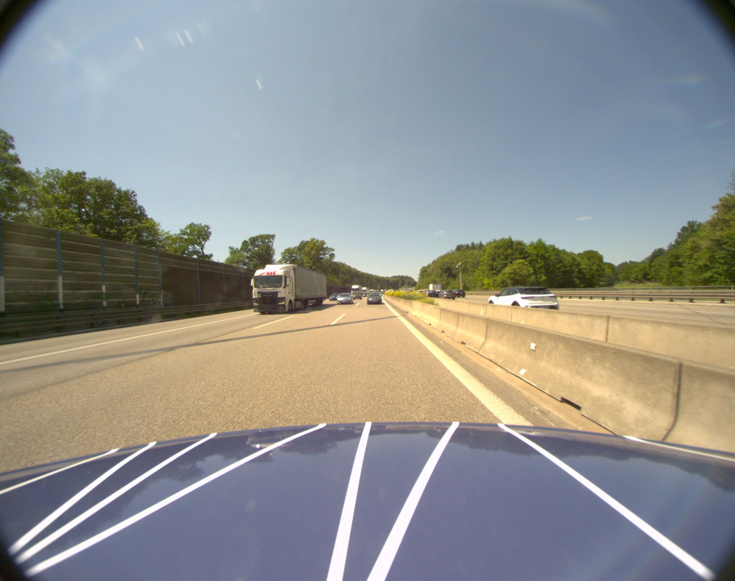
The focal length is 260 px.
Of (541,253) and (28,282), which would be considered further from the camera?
(541,253)

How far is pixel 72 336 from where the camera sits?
11388 millimetres

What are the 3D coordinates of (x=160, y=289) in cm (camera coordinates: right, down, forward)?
(-1501, -25, 1861)

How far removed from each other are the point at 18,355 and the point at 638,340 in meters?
15.8

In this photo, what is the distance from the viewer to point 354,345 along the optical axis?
8.08 metres

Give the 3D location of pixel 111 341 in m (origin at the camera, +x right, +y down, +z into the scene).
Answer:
(-10.07, 1.87, 10.09)

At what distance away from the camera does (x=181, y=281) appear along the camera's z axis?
20.6 metres

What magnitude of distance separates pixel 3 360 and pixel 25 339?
17.2 feet

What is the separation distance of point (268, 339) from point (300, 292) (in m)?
14.1

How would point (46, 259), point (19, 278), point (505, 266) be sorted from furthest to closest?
1. point (505, 266)
2. point (46, 259)
3. point (19, 278)

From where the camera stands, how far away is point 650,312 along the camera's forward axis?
13921 millimetres

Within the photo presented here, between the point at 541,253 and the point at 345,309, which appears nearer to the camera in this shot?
the point at 345,309

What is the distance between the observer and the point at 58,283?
12.6 m

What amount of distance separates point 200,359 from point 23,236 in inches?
490

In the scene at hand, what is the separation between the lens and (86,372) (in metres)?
5.95

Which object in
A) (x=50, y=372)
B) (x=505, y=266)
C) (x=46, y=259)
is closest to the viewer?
(x=50, y=372)

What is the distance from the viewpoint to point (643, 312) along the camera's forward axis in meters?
14.2

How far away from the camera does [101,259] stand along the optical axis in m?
14.7

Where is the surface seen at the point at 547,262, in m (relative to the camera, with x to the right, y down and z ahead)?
(50.54, -8.80, 72.89)

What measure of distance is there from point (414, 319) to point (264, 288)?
38.2ft

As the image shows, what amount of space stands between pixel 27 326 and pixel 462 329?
16.5m

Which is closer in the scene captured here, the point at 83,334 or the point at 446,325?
the point at 446,325

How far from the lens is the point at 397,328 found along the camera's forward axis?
447 inches
